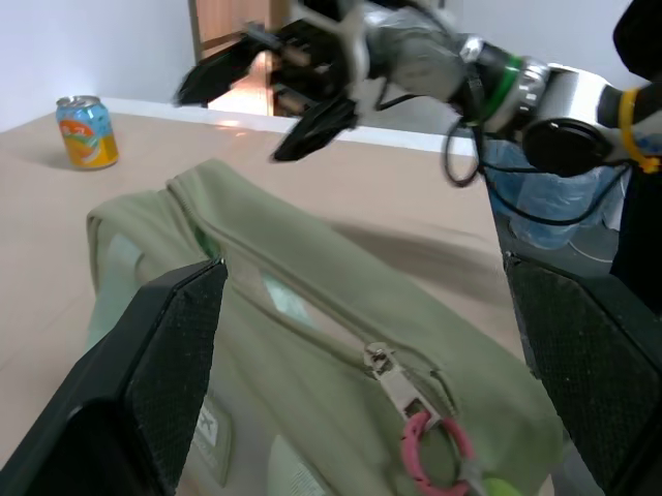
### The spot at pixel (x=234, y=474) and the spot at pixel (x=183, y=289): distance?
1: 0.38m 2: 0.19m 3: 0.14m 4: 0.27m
3

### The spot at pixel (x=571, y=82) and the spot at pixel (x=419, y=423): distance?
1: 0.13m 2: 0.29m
2

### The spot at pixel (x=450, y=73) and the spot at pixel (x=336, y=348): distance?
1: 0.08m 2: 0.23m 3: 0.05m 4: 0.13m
2

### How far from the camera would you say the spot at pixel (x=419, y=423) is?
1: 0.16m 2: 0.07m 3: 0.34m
1

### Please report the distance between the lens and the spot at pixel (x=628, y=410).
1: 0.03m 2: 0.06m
2

